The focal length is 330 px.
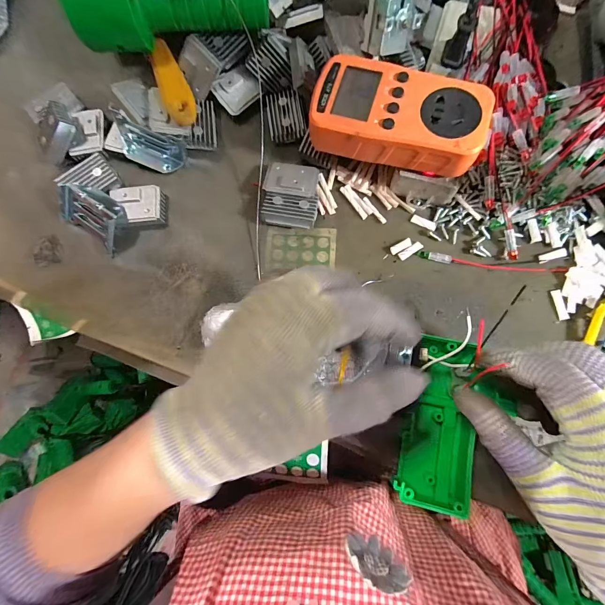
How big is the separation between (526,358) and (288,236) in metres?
0.198

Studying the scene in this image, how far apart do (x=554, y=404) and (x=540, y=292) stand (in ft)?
0.473

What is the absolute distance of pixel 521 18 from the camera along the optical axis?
302mm

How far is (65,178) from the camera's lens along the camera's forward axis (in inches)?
11.36

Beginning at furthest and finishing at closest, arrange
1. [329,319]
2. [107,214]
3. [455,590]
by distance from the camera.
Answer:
[107,214] > [455,590] > [329,319]

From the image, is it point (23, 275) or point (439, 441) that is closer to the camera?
point (439, 441)

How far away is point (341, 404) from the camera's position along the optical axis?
15.3 centimetres

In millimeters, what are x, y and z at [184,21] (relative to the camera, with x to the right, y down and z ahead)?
(-94, -225, 263)

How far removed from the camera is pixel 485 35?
0.284 meters

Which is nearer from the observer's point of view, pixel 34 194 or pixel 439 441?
pixel 439 441

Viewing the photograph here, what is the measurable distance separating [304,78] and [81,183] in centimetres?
21.3

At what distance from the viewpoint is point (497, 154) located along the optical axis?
0.286m

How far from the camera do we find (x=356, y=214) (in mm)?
295

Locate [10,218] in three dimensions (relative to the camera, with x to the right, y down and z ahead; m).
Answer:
(-0.263, -0.075, 0.296)

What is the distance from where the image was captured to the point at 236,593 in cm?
16.8

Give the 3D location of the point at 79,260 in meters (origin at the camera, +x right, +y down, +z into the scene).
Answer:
(-0.196, -0.037, 0.289)

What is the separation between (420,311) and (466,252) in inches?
2.67

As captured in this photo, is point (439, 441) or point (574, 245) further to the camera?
point (574, 245)

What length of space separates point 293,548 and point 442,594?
0.090 metres

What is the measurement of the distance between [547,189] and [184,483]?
340 millimetres

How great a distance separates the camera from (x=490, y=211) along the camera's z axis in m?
0.288

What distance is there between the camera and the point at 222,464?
0.155 m

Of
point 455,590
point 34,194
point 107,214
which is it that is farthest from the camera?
point 34,194
